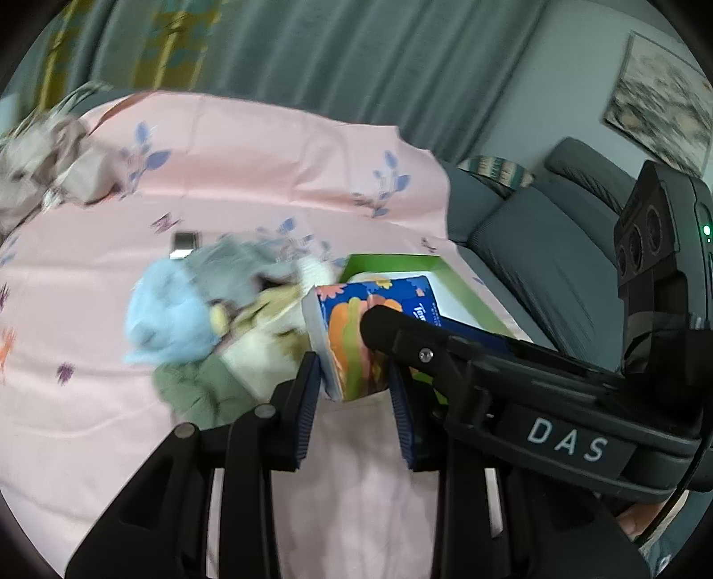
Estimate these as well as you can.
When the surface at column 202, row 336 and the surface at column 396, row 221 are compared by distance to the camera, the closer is the surface at column 202, row 336.
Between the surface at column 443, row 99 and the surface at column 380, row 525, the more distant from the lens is the surface at column 443, row 99.
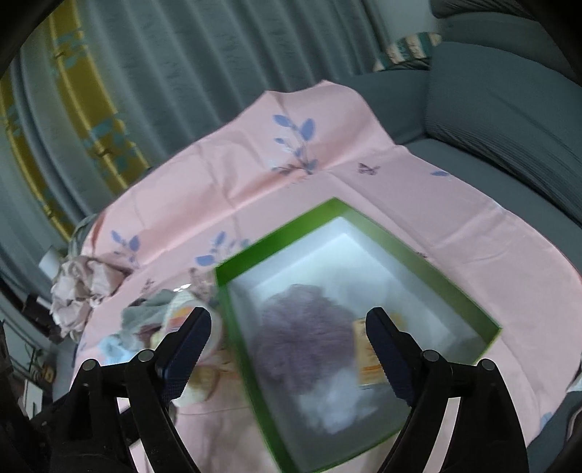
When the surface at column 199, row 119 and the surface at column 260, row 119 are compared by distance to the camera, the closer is the surface at column 260, row 119.
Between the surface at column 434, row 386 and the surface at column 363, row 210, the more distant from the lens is the surface at column 363, row 210.
